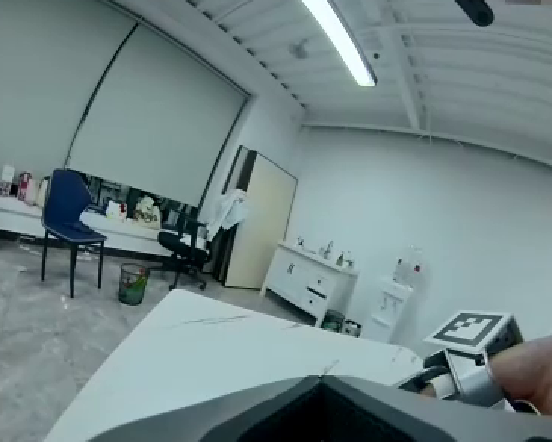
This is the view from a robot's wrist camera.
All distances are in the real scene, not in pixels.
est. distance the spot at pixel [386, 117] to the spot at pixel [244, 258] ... 2.89 m
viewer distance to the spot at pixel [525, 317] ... 1.40 m
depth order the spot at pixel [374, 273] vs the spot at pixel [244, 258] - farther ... the spot at pixel [244, 258]
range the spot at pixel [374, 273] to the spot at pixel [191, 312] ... 2.71 m
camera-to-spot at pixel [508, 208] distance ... 1.83 m
